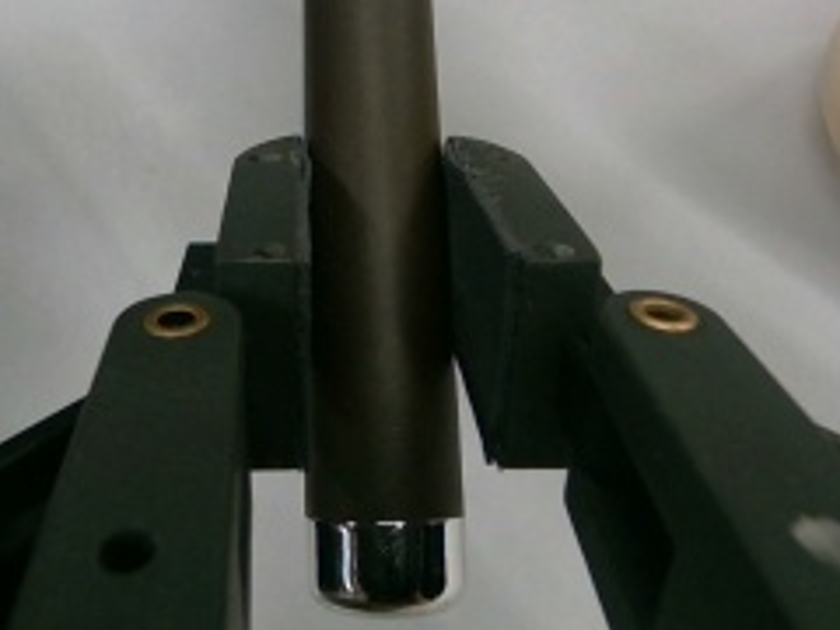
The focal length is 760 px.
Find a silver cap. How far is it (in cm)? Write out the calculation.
Pixel: (386, 561)
Edges: (316, 565), (460, 565)
Span in pixels = 460 - 316 = 144 px
Physical span ≈ 1.6 cm
Depth = focal length · physical span / span in pixels = 760 · 1.6 / 144 = 8.4 cm
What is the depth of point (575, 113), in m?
0.213
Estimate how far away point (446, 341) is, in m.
0.087
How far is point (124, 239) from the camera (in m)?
0.217
